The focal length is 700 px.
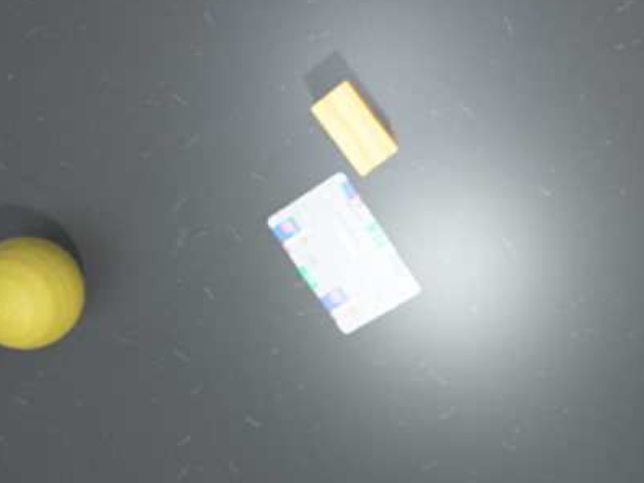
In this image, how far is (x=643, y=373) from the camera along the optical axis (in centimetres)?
42.7

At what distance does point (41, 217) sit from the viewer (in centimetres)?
43.2

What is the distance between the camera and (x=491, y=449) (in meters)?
0.45

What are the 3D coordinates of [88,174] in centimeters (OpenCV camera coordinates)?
(-14.3, -4.1, 42.3)

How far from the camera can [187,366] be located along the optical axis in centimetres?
45.1

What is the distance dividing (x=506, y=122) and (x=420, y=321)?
0.13 m

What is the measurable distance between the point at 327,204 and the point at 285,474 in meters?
0.19

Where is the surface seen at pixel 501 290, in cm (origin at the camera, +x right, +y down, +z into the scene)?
(10.6, 2.9, 42.1)

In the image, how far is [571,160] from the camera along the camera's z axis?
39.9cm

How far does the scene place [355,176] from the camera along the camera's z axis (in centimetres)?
41.1

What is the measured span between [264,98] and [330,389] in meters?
0.18

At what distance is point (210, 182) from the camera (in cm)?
41.8

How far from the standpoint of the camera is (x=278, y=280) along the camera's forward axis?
16.96 inches

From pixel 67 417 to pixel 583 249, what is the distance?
0.35 m
